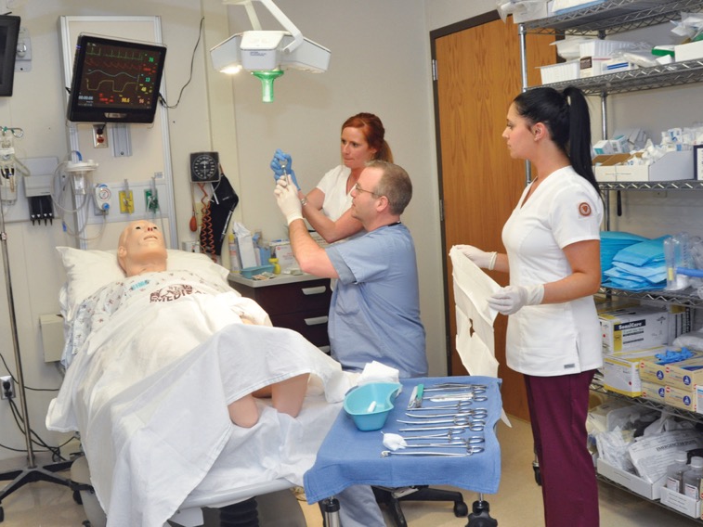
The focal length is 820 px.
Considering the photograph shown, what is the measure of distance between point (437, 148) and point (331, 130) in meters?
0.60

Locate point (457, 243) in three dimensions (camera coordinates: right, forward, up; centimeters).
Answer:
(55, 429, 10)

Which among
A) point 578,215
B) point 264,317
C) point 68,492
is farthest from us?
point 68,492

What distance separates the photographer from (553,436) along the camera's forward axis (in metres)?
2.42

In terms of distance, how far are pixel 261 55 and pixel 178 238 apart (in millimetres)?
1687

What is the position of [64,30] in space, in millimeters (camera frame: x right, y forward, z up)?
(-1235, 3525, 1006)

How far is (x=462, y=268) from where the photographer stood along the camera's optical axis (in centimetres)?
251

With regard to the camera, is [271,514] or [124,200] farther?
[124,200]

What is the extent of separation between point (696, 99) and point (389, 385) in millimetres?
1688

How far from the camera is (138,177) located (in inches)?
146

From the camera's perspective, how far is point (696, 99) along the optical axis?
2869 millimetres

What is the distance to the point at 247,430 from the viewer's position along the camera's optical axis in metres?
2.00

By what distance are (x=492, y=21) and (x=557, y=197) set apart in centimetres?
180

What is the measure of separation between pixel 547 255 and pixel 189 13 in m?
2.27

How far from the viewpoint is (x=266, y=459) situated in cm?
202

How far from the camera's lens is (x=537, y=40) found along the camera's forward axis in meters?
3.59

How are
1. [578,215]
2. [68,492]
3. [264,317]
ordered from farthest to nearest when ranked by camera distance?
[68,492], [264,317], [578,215]

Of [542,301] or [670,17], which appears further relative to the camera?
[670,17]

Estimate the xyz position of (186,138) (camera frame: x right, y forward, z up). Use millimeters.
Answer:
(-775, 3840, 586)

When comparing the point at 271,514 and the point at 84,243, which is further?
the point at 84,243

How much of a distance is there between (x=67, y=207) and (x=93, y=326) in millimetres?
982

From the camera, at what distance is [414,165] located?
4.42 metres

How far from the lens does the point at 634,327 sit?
2.93 meters
